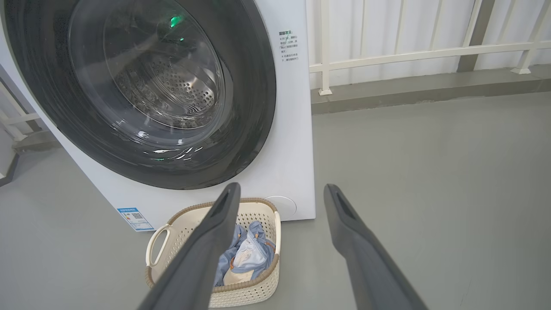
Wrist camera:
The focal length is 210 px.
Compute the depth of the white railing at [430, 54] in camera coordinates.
110.3 centimeters or so.
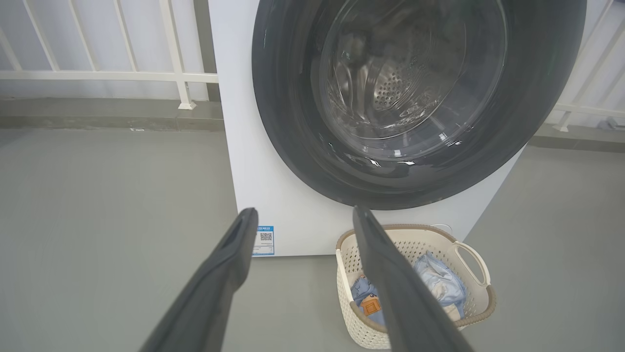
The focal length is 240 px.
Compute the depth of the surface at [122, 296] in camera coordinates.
49.8 centimeters or so.
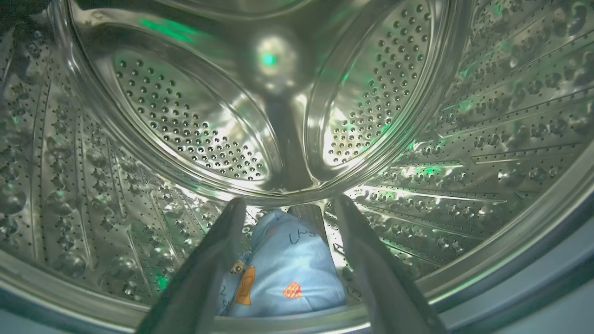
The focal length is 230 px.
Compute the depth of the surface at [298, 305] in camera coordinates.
20.3 centimeters or so.
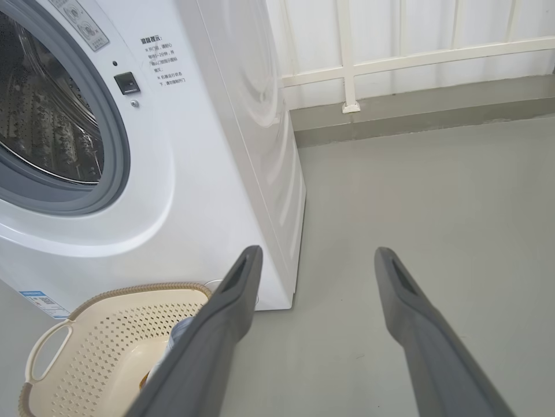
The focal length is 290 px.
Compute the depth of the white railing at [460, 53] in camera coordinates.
93.2 centimeters or so.
